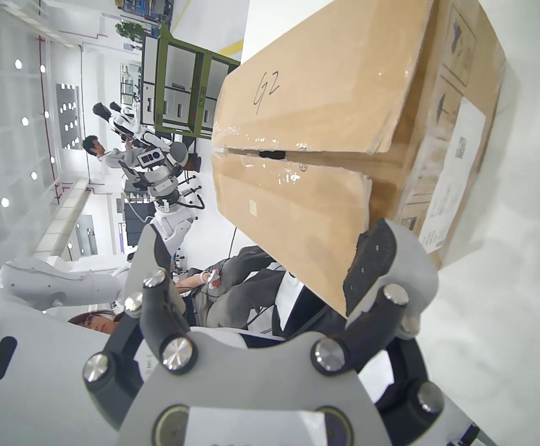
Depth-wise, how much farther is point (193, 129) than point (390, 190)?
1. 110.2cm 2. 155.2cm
2
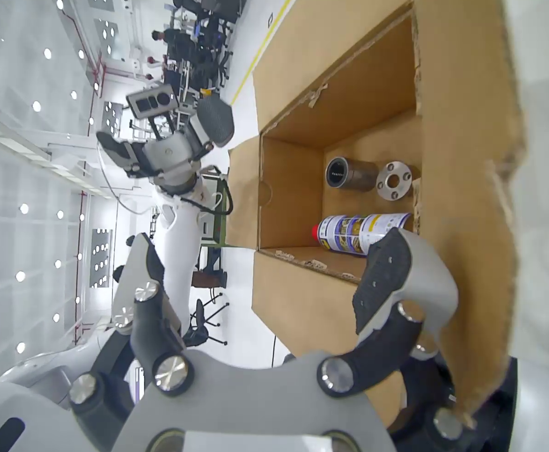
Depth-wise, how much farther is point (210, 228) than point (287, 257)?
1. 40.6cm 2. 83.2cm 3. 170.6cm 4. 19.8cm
3
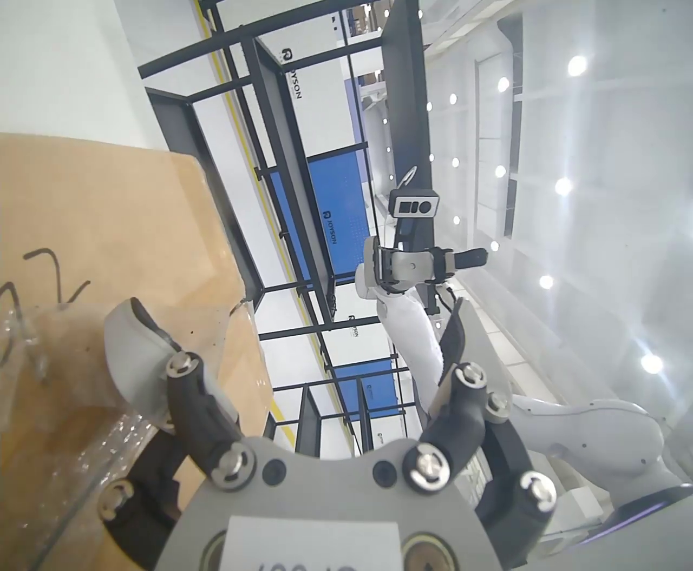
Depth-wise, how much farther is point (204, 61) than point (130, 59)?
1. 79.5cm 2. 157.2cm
2
